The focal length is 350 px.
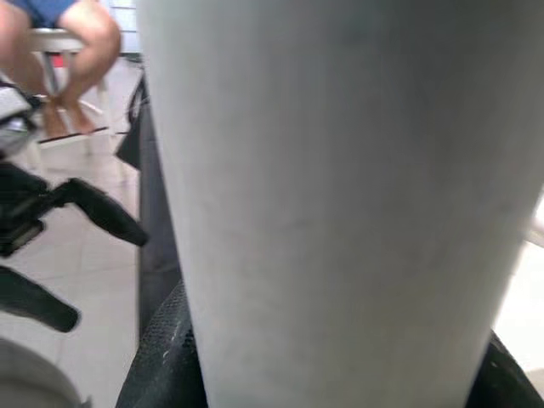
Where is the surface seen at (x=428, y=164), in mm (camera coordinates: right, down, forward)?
(20, -4, 43)

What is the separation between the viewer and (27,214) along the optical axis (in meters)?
0.229

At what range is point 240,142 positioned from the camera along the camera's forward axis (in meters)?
0.045

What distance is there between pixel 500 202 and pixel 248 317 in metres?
0.041

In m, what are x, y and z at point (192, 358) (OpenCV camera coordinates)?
(-0.014, 0.029, 0.062)

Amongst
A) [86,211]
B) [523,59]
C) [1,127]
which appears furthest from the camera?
[86,211]

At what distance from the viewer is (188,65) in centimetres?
4.5

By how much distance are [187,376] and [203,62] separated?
52mm

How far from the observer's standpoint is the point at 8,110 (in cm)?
18.5

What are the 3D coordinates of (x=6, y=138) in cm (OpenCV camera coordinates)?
(-14.3, -3.2, 18.4)

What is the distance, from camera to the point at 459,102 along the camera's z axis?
0.041m

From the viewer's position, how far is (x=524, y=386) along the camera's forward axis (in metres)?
0.060

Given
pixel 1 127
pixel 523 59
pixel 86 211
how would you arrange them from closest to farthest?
1. pixel 523 59
2. pixel 1 127
3. pixel 86 211

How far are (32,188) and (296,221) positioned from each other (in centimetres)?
24.9

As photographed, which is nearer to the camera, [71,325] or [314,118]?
[314,118]

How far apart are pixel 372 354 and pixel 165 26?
0.188ft

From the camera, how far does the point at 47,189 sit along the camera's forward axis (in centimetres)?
24.0

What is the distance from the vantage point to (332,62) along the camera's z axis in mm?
40

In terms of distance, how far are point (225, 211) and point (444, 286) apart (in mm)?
34

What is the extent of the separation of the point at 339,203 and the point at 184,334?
1.57 inches

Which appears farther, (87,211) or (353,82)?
(87,211)

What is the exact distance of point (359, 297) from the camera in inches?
2.00

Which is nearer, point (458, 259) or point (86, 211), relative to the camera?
point (458, 259)
